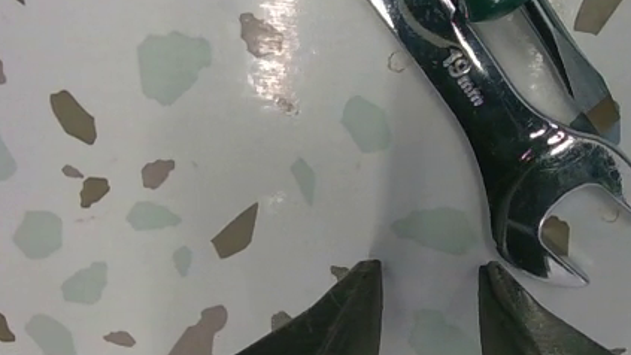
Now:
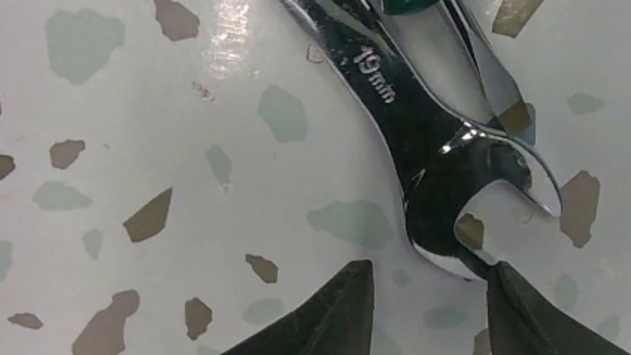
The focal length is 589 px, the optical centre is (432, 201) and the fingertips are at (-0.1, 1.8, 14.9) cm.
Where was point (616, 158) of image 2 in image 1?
out of view
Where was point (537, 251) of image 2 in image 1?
[624, 252]
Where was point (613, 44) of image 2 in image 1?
out of view
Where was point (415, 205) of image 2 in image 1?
[500, 209]
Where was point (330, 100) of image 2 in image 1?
[413, 108]
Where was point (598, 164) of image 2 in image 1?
out of view
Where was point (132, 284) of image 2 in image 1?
[219, 299]
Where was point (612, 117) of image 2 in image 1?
out of view
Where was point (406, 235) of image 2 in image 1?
[491, 240]
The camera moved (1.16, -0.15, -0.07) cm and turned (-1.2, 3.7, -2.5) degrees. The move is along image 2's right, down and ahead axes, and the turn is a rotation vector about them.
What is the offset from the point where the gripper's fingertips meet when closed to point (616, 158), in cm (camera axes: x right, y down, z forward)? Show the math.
In image 1: out of view, so can't triangulate
Depth ≈ 14.7 cm
Right of the camera = (x - centre x) * depth / focal length = (616 - 432) * 14.7 / 589 = 4.6 cm
Down from the camera = (y - centre y) * depth / focal length = (158 - 201) * 14.7 / 589 = -1.1 cm
From the fingertips = (right, down, depth) - fingertips = (4.6, -1.1, 14.7) - (-0.1, 1.8, 14.9) = (4.7, -2.9, -0.2) cm
Between the fingers? no
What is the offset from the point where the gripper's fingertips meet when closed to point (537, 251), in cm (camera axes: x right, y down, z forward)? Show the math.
In image 1: (624, 252)
Lens distortion: small
Corrected for the turn = (624, 252) rotated by (1.2, -3.7, 2.5) degrees = (580, 246)
Shift in x = 580 - 537 = 43 px
Pixels from centre = 580 - 432 = 148 px
Depth = (focal length * move right - pixels from centre * move ahead) / shift = (589 * 1.16 - 148 * (-0.07)) / 43 = (683.24 - (-10.36)) / 43 = 693.6 / 43 = 16.1 cm
Right of the camera = (x - centre x) * depth / focal length = (537 - 432) * 16.1 / 589 = 2.9 cm
Down from the camera = (y - centre y) * depth / focal length = (251 - 201) * 16.1 / 589 = 1.4 cm
From the fingertips = (right, down, depth) - fingertips = (2.9, 1.4, 16.1) - (-0.1, 1.8, 14.9) = (3.0, -0.4, 1.2) cm
Between the fingers? maybe
